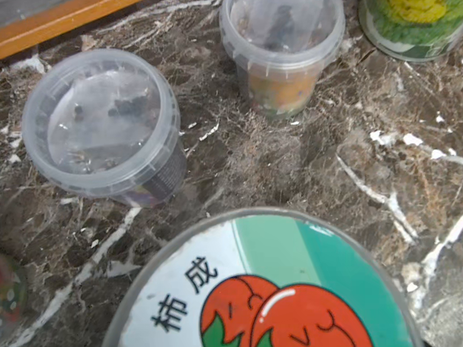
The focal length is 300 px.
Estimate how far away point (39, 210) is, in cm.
19.1
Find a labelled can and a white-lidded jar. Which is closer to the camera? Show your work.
Labelled can: at (262, 344), depth ≈ 7.0 cm
White-lidded jar: at (101, 119), depth ≈ 14.5 cm
Comparison: 7.0 < 14.5
Closer to the camera: labelled can
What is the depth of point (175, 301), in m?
0.07
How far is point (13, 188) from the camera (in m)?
0.20
